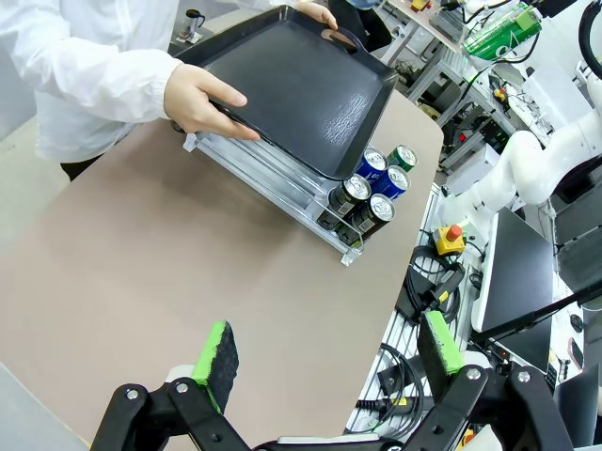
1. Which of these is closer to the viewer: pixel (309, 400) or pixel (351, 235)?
Pixel (309, 400).
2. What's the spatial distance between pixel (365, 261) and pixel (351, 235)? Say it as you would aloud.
Eight centimetres.
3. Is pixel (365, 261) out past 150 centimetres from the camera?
No.
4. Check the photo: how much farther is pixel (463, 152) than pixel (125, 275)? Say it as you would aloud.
One hundred eighty-nine centimetres.
